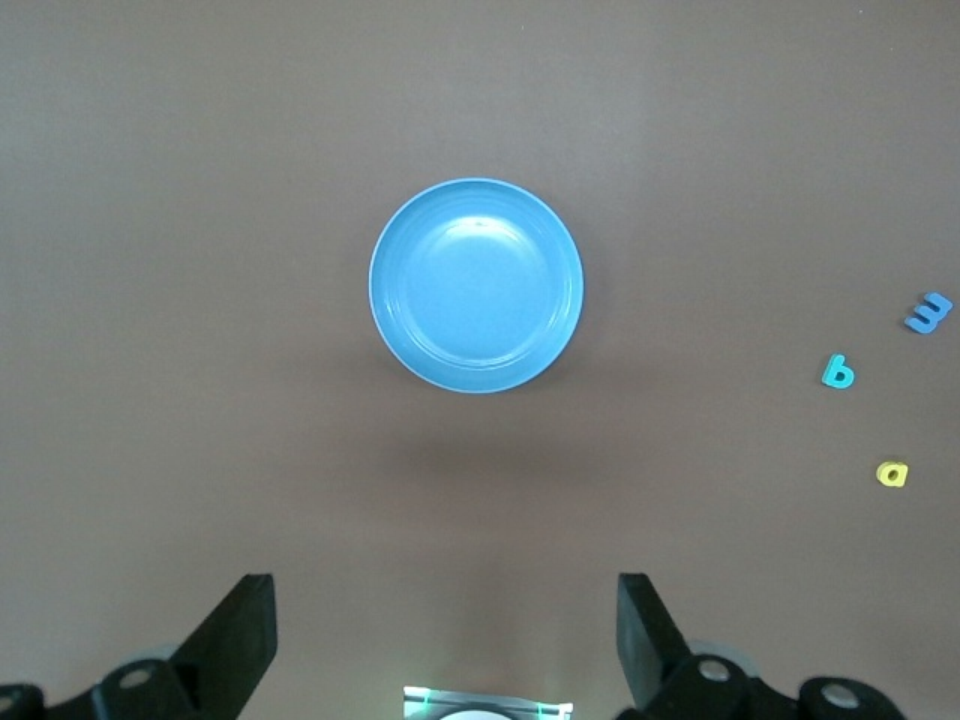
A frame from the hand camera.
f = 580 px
Say the depth of the blue plate seen at (474, 266). (in cm) Roughly is fine. Write numbers in words. Fifty-five centimetres
Tell me the horizontal and vertical moves to align the end effector with the blue plate seen at (474, 266). (in cm) Roughly is fine. Write numbers in words. Right zero centimetres and up twelve centimetres
